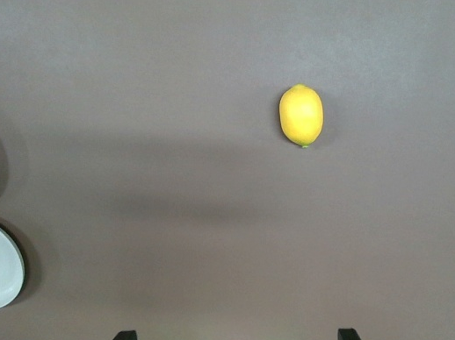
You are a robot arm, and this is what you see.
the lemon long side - 89 millimeters
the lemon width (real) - 63 millimeters
